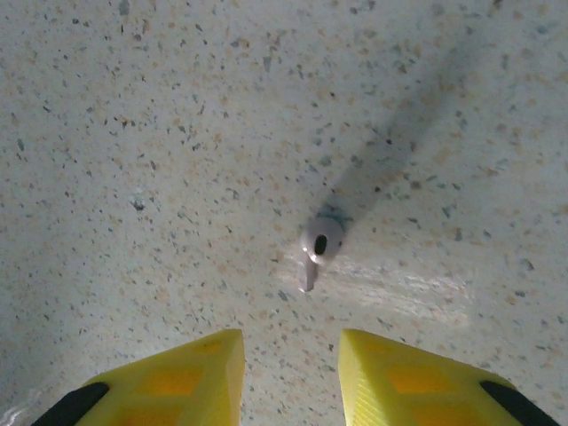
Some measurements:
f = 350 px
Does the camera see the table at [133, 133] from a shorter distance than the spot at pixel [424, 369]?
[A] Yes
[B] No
B
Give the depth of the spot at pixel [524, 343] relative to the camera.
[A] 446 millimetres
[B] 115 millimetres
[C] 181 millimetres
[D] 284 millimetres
B
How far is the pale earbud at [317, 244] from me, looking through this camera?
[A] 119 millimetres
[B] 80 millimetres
A
